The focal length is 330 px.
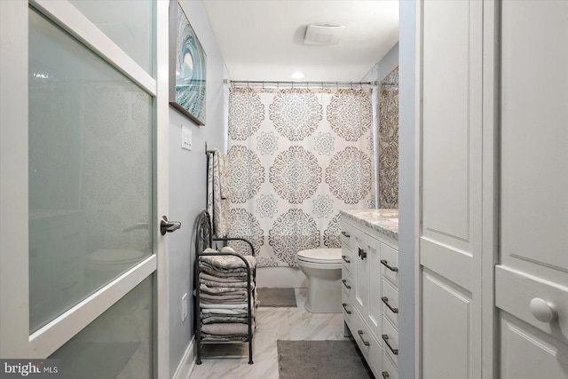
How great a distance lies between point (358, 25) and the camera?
2580 millimetres

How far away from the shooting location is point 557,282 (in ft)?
1.89

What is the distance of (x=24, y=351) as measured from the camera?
0.48 m

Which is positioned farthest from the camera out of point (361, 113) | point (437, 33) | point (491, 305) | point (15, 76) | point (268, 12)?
point (361, 113)

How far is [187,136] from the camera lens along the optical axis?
1.95 m

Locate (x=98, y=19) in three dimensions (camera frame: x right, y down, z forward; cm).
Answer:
(-39, -36, 71)

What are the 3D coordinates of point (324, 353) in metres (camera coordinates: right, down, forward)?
(0.26, 1.07, 2.15)

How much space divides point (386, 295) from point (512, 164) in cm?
100

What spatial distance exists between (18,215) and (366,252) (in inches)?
64.6

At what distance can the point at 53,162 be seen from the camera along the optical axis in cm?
58

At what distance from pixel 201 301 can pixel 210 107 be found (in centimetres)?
150

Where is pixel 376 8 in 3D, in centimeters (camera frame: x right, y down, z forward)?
(65, -128, 234)

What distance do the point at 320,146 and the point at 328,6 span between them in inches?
53.5

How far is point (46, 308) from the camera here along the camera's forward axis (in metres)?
0.55

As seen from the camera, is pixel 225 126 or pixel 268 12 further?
pixel 225 126

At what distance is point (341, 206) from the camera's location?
3406 mm

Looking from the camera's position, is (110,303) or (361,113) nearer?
(110,303)

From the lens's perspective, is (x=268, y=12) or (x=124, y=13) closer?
(x=124, y=13)

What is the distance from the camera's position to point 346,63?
3373mm

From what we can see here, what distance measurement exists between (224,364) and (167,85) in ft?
5.53

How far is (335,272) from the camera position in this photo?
8.99ft

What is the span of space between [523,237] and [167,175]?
102 centimetres

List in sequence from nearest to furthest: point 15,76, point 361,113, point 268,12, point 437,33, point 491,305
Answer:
point 15,76 < point 491,305 < point 437,33 < point 268,12 < point 361,113
